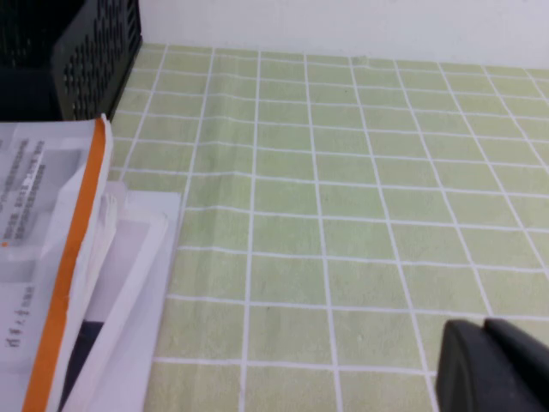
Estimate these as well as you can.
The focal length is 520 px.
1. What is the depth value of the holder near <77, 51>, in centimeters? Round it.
33 cm
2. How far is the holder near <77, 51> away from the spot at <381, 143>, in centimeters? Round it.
26 cm
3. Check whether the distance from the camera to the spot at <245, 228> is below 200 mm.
nope
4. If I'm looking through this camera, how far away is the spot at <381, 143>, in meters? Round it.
0.46 m
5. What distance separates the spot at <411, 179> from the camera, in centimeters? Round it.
43 cm
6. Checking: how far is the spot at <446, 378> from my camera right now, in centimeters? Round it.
11 cm
